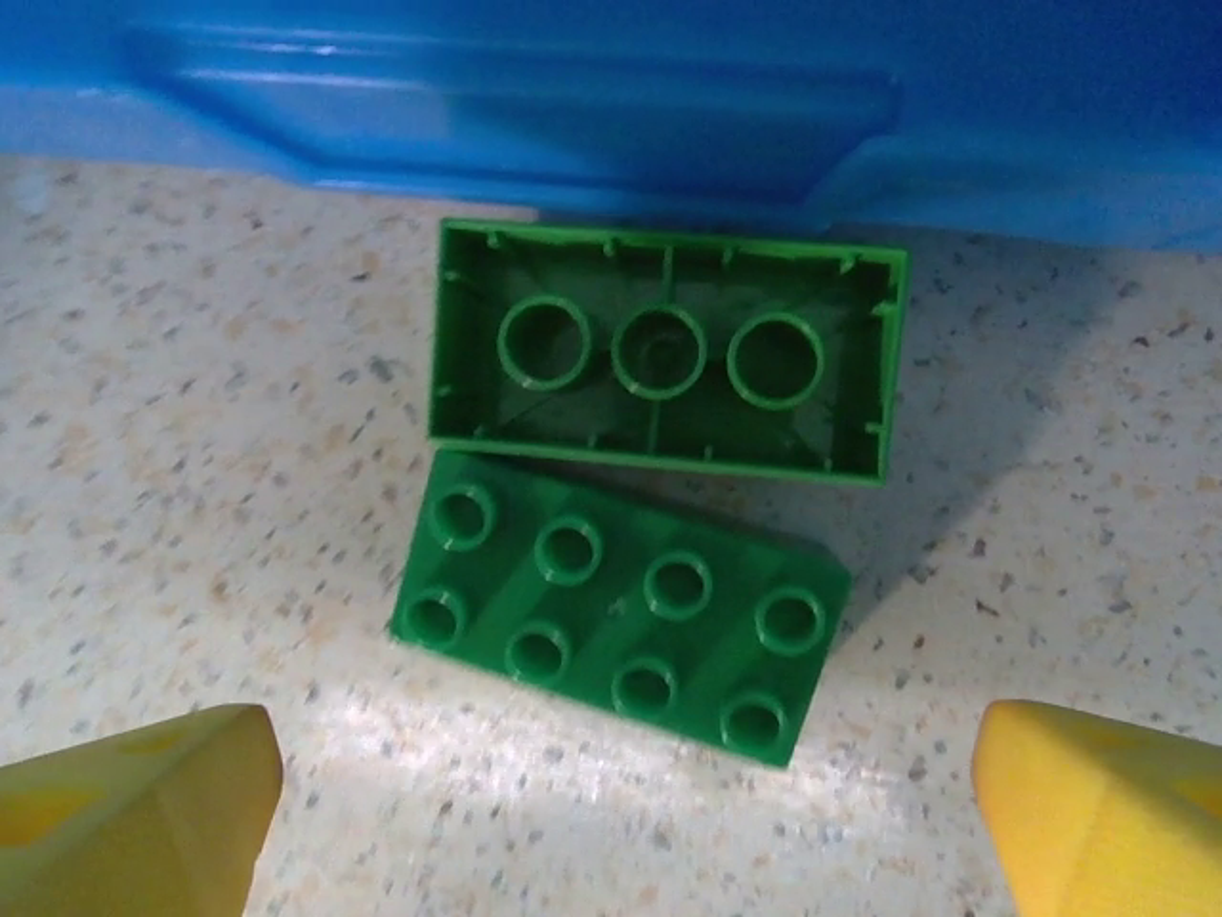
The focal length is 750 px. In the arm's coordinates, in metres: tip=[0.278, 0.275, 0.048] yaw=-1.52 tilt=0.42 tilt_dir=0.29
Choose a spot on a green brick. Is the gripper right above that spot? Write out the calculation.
Green brick: pixel (680, 621)
Where the gripper would land: (634, 704)
Error right in the picture ~ 0.007 m
Error up in the picture ~ 0.011 m
Picture right, in the arm's axes = (cos(yaw), sin(yaw)) = (cos(-1.52), sin(-1.52)) = (0.051, -0.999)
Picture up, in the arm's axes = (-sin(yaw), cos(yaw)) = (0.999, 0.051)
Move = error right * picture right + error up * picture up = 0.007 * (0.051, -0.999) + 0.011 * (0.999, 0.051) = (0.011, -0.006) m
Target = tip + move = (0.278, 0.275) + (0.011, -0.006) = (0.289, 0.269) m
Distance to move = sqrt(0.011**2 + (-0.006)**2) = 0.013 m
Lined up (within 0.02 m)? 0.013 < 0.02, so yes
